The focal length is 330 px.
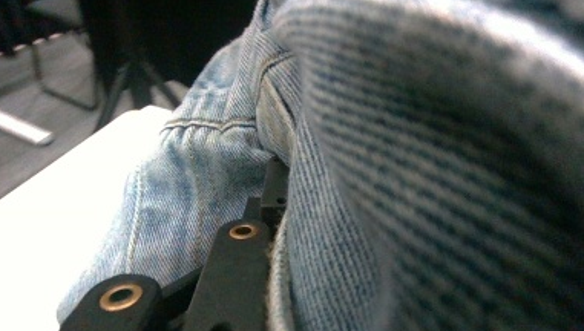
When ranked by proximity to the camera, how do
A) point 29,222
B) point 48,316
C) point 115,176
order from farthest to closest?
point 115,176 → point 29,222 → point 48,316

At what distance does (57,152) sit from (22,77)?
0.797 meters

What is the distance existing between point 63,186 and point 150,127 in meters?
0.196

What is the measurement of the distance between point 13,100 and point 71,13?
23.81 inches

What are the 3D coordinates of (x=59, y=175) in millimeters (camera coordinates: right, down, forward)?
(-386, 17, 552)

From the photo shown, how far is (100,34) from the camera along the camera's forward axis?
134.4 cm

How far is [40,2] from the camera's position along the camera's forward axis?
1.639m

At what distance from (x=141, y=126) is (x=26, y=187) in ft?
0.726

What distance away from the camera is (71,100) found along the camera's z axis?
5.851 ft

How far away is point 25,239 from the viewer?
457 mm

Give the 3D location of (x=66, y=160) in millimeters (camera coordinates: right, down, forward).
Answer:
(-393, -9, 581)

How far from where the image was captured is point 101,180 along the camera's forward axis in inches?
21.89

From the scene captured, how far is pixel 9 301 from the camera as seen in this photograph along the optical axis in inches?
15.57

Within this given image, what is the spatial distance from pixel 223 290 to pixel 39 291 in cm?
46.8

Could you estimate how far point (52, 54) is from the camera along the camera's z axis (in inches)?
85.10

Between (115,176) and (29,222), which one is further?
(115,176)

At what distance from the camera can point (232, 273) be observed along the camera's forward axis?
73 mm

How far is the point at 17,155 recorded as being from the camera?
4.792ft

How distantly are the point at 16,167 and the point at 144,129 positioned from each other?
44.94 inches

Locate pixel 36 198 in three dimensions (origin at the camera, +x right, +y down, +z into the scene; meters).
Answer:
(-0.394, 0.051, 0.512)

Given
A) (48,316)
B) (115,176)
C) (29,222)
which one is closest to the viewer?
(48,316)
